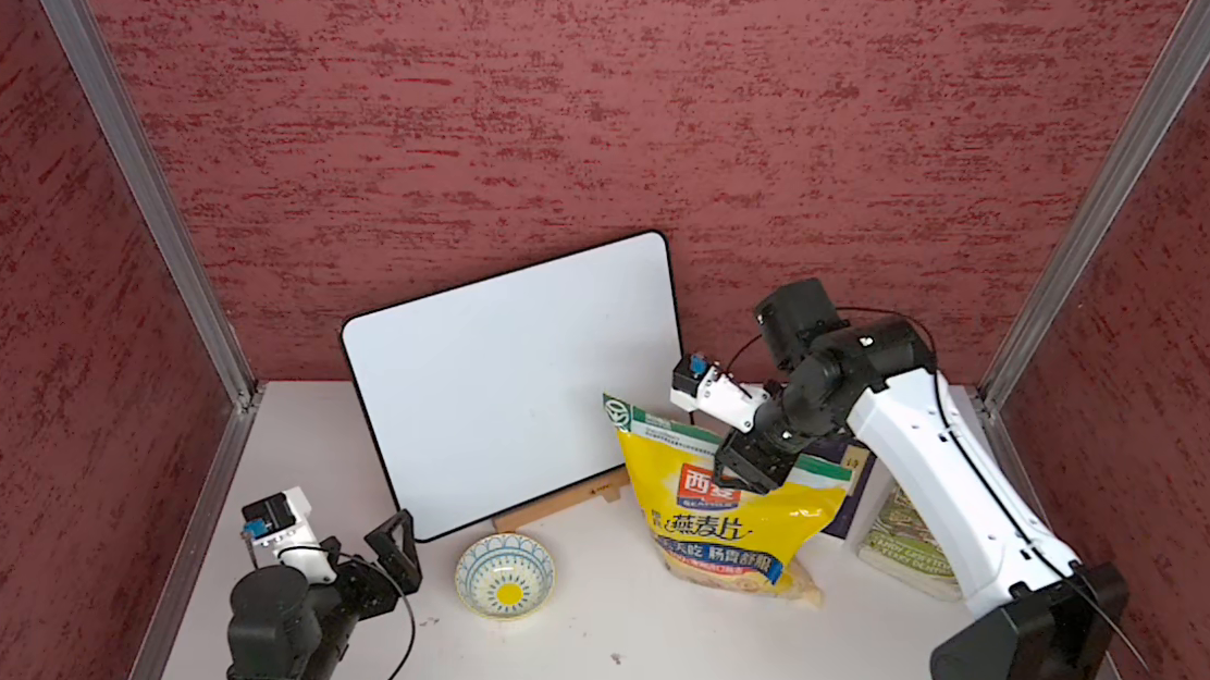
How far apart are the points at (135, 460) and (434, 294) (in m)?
0.45
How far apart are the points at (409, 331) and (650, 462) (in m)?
0.31
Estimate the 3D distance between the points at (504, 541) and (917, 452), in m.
0.56
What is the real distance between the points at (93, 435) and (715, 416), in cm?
70.1
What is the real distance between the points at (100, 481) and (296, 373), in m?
0.40
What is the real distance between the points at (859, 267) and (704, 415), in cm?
48.1
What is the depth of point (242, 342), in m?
1.21
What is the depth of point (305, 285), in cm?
112.8
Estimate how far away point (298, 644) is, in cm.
60.4
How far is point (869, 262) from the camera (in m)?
1.10
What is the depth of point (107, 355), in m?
0.93
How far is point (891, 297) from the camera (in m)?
1.14
